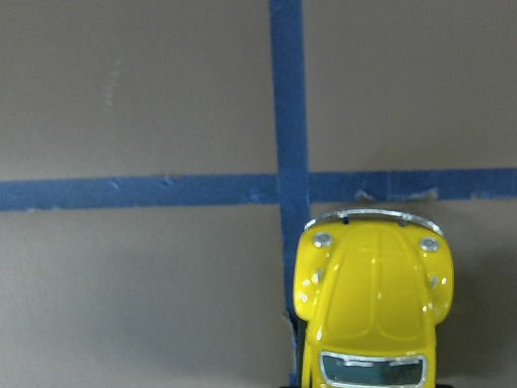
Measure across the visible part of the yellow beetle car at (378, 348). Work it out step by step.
True size ≈ 3.6 cm
Opposite edges: (304, 348), (435, 348)
Apparent size = 435 − 304 = 131 px
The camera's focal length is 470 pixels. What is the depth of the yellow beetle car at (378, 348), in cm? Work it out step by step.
Distance = focal length × true size / apparent size = 470 × 3.6 / 131 = 12.9 cm
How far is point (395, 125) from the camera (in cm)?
15.0
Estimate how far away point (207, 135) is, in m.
0.15
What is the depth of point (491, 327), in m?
0.16
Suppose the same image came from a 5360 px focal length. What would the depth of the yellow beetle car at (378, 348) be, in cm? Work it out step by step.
Distance = focal length × true size / apparent size = 5360 × 3.6 / 131 = 147.3 cm
